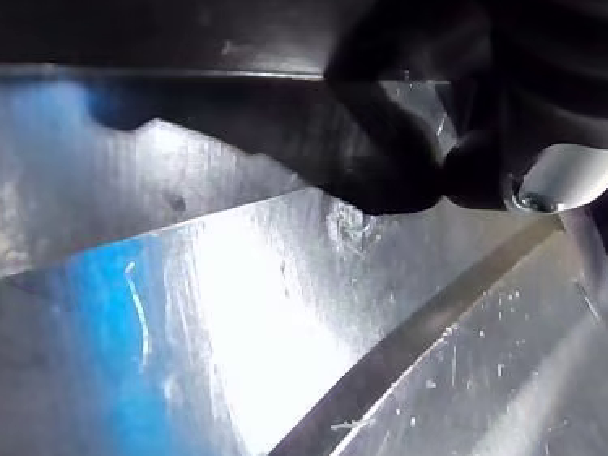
The scene depth at pixel <503, 192> is 3.2 inches.
From the viewpoint of this photo, pixel <582, 151> is 2.6 inches away.
The z-distance from the camera to pixel <164, 34> is 3.6 inches.
The photo places pixel <138, 372> at a depth of 3.4 inches.
The distance between the lens and pixel <565, 435> is 5.2 inches.
The direct distance between pixel <449, 43> and pixel <503, 192> works out to 1.3 inches.
